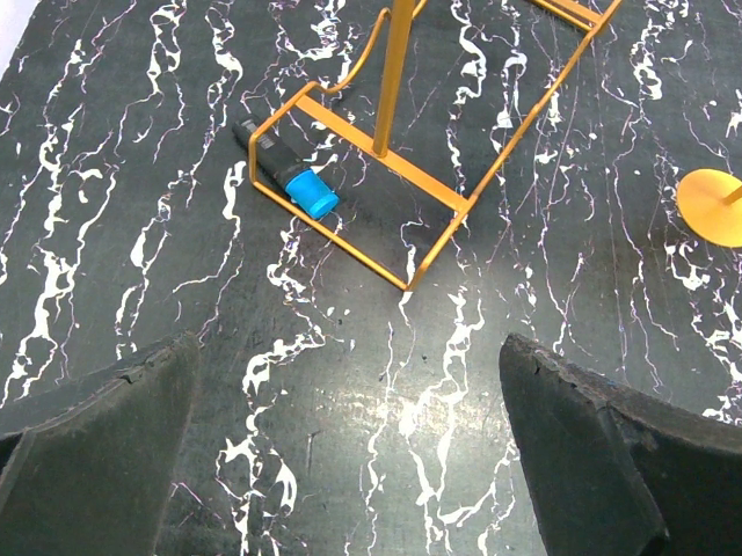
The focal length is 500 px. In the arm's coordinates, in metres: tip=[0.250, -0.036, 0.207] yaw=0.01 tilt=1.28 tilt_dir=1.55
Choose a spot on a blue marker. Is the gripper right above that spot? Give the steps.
Blue marker: pixel (308, 191)
Where the gripper would land: (324, 426)
Error right in the image ≈ -0.016 m
Error up in the image ≈ 0.166 m
Image right, in the arm's axes = (cos(yaw), sin(yaw)) = (cos(0.01), sin(0.01)) = (1.000, 0.010)
Image up, in the arm's axes = (-sin(yaw), cos(yaw)) = (-0.010, 1.000)
Move = error right · image right + error up · image up = -0.016 · (1.000, 0.010) + 0.166 · (-0.010, 1.000) = (-0.018, 0.166) m
Goal = tip + move = (0.250, -0.036) + (-0.018, 0.166) = (0.232, 0.130) m
Distance to move = √((-0.018)² + 0.166²) = 0.167 m
Lined up (within 0.02 m)? 0.167 ≥ 0.02, so no
